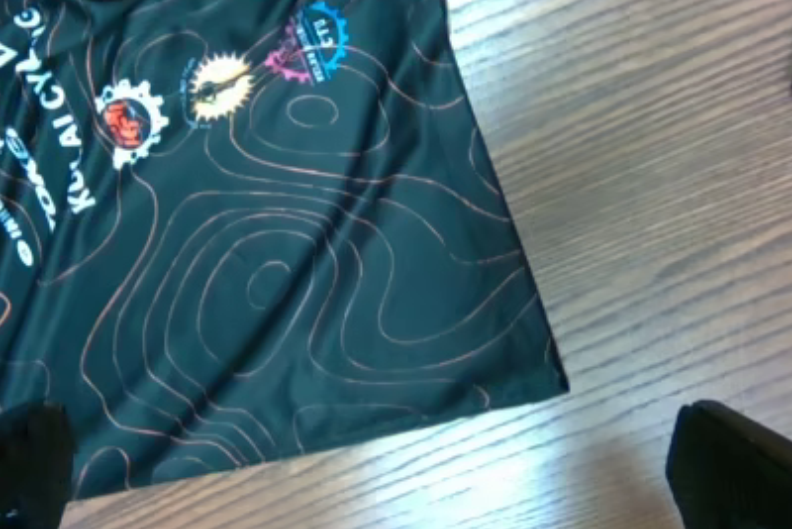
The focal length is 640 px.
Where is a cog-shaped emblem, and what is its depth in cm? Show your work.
Location: (131, 109)
Edge pixels: (122, 79), (146, 155)
Apparent span = sqrt((146 - 122)**2 + (155 - 79)**2) = 80 px
Real span ~ 4.1 cm
Depth = focal length * real span / apparent span = 640 * 4.1 / 80 = 32.8 cm
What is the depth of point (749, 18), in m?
0.286
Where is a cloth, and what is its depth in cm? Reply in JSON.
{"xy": [123, 201], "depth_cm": 34.7}
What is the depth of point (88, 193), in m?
0.347
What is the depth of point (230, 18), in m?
0.320
